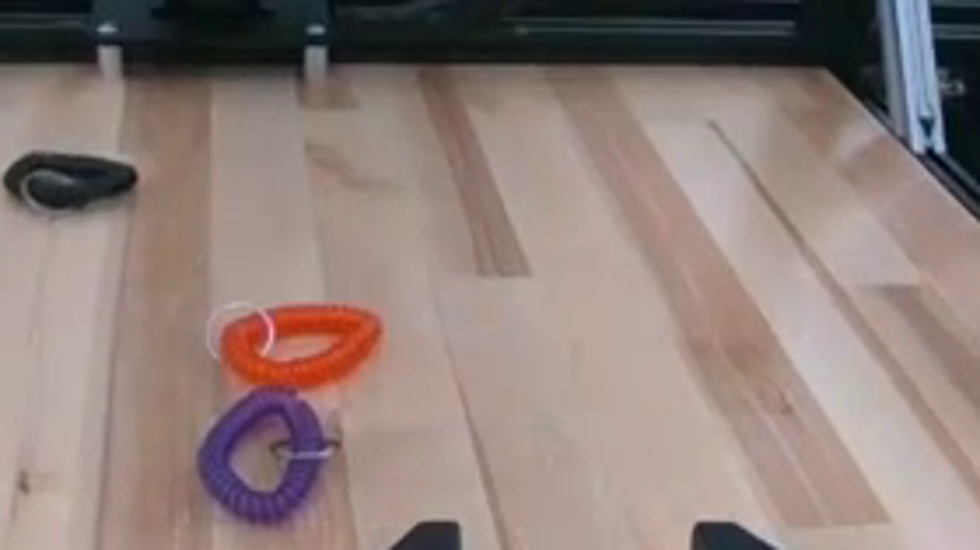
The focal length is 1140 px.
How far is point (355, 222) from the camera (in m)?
0.505
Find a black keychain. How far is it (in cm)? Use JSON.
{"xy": [57, 180], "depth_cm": 50.4}
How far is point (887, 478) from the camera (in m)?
0.402
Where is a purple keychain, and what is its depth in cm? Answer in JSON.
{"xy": [257, 506], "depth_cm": 36.1}
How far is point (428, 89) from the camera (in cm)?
62.1
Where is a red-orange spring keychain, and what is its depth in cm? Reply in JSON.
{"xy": [351, 324], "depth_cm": 43.5}
